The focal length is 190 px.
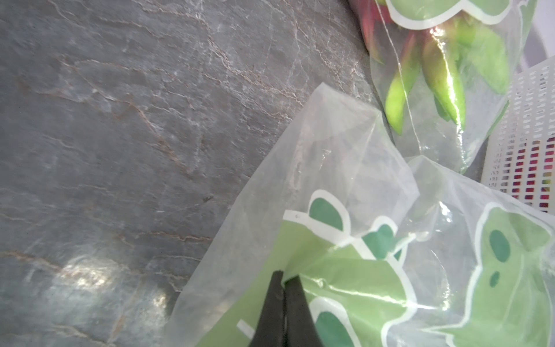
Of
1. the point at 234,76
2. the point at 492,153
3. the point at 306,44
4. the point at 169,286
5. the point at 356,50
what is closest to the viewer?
the point at 169,286

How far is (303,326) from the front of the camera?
0.063m

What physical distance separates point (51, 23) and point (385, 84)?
24.6 centimetres

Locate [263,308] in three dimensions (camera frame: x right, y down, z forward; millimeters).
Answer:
(-6, 48, 73)

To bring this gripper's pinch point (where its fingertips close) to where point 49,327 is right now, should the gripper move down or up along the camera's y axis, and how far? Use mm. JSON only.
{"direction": "down", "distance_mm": 25}

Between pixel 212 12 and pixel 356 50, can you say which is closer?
pixel 212 12

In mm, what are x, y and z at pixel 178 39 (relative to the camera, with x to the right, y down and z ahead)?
(-67, -81, 129)

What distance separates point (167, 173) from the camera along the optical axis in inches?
4.93

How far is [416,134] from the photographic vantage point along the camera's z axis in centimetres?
19.7

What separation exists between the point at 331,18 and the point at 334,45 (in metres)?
0.024

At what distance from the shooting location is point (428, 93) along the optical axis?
0.567 ft

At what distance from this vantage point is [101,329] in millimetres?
110

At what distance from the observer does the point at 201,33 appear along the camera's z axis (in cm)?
13.5

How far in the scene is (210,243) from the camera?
13.7cm

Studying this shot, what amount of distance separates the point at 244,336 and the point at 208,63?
151 millimetres

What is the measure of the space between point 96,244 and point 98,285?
0.022 metres

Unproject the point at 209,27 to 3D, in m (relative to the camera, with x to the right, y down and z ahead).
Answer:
(-0.050, -0.096, 0.138)

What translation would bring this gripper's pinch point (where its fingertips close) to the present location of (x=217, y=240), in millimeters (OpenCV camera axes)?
(-45, -4, 43)

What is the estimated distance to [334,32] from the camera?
0.191 meters

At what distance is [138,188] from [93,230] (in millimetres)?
30

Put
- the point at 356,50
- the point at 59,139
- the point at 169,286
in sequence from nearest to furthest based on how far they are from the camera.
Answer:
the point at 59,139 → the point at 169,286 → the point at 356,50

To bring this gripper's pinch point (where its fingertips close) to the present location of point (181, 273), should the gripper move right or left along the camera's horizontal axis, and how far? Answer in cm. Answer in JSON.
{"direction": "left", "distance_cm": 6.5}

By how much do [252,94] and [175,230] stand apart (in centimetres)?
10.6

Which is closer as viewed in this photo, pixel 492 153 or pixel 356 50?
pixel 356 50

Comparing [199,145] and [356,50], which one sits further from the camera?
[356,50]

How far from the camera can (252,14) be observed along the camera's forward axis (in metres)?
0.152

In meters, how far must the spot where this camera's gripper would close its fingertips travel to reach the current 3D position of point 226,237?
0.060
